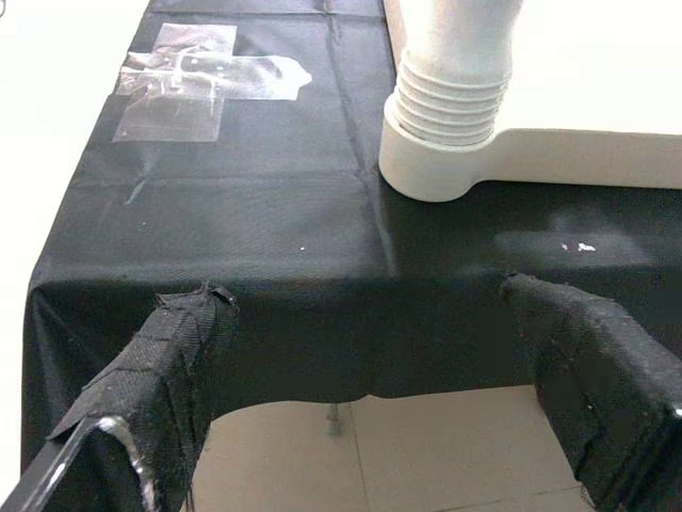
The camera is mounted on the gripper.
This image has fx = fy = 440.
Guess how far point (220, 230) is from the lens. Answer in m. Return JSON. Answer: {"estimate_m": 0.246}
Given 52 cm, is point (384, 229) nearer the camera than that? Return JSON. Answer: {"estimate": true}
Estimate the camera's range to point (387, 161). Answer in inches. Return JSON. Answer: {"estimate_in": 10.4}
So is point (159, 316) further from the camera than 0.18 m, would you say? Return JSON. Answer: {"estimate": false}
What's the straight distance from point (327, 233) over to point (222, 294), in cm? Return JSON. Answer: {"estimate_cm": 15.8}
